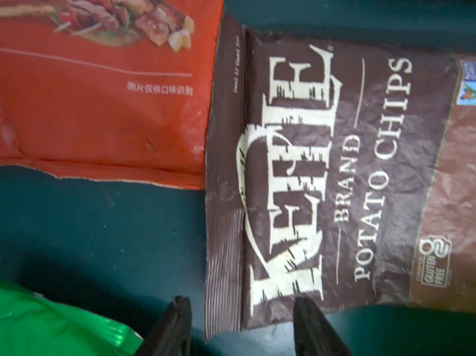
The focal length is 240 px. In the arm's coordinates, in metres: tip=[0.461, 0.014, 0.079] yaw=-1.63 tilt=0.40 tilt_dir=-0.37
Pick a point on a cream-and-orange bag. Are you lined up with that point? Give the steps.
Cream-and-orange bag: at (52, 90)
Where the gripper would land: (232, 259)
Gap right in the picture ≈ -0.086 m
Gap up in the picture ≈ 0.086 m
Picture right, in the arm's axes = (cos(yaw), sin(yaw)) = (cos(-1.63), sin(-1.63)) = (-0.059, -0.998)
Picture up, in the arm's axes = (-sin(yaw), cos(yaw)) = (0.998, -0.059)
Move = gap right × picture right + gap up × picture up = -0.086 × (-0.059, -0.998) + 0.086 × (0.998, -0.059) = (0.091, 0.081) m
New position = tip + move = (0.461, 0.014) + (0.091, 0.081) = (0.552, 0.095) m
Distance to move = √(0.091² + 0.081²) = 0.122 m
Lined up (within 0.02 m)? 0.122 ≥ 0.02, so no
